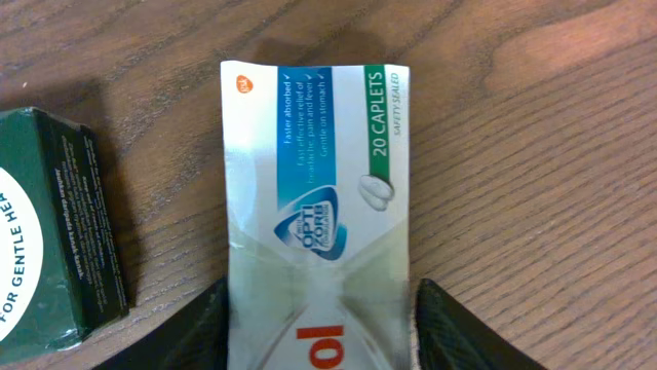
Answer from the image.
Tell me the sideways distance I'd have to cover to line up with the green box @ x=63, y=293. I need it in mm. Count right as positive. -65
